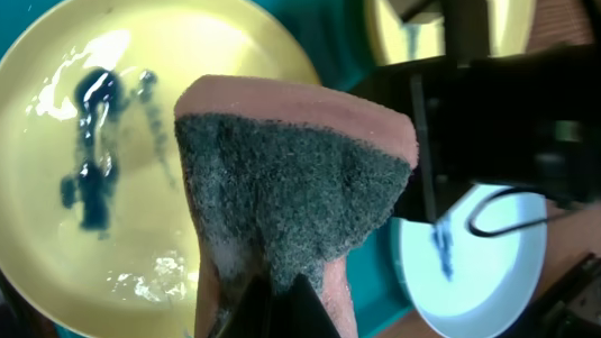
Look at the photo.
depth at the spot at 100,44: 174 mm
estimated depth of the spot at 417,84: 145 mm
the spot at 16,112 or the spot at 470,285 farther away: The spot at 470,285
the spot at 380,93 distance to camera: 158 mm
